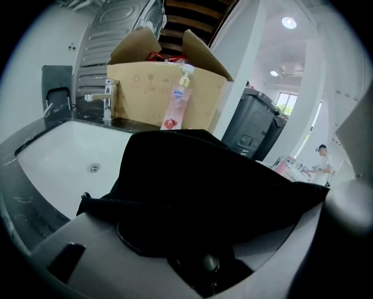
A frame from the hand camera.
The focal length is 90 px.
The straight-line distance between the pink soap bottle near (178, 107) and the cardboard box near (166, 87) is 10.4 cm.
The camera sees pixel (207, 98) at a depth of 32.3 cm.
The distance separating pixel (206, 96) and pixel (176, 70) is roughly 14.8 cm.
The camera is separated from pixel (206, 96) by 31.9 cm.
